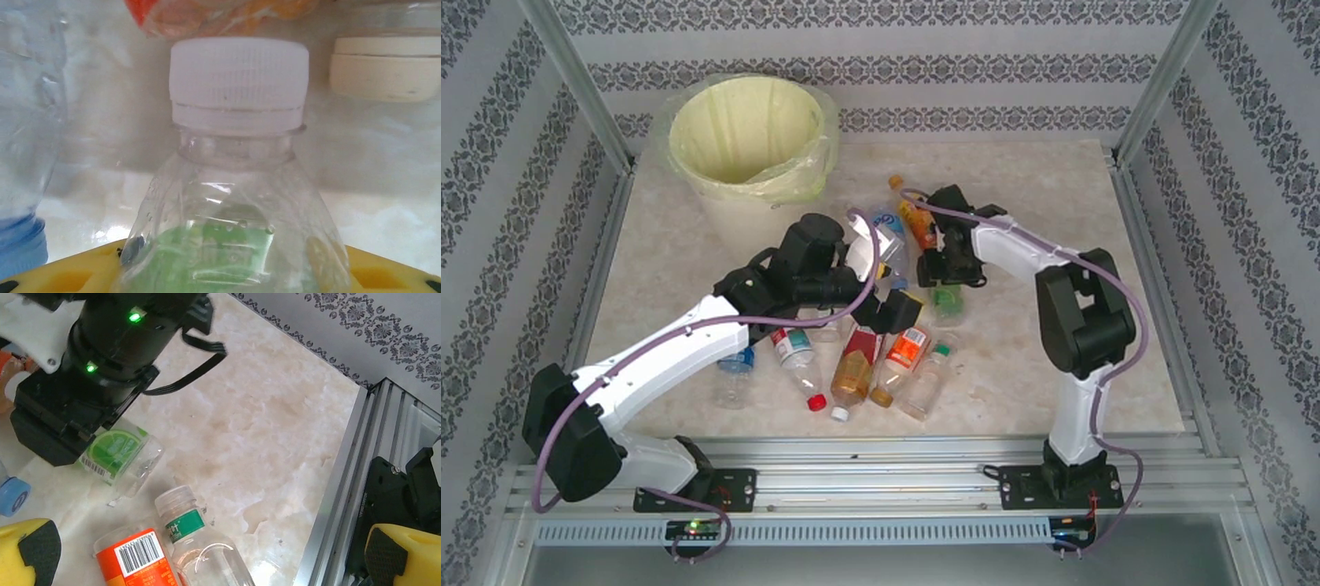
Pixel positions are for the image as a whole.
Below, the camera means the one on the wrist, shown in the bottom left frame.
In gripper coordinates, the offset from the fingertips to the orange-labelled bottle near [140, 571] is 57 mm left, 143 mm down and 101 mm forward.
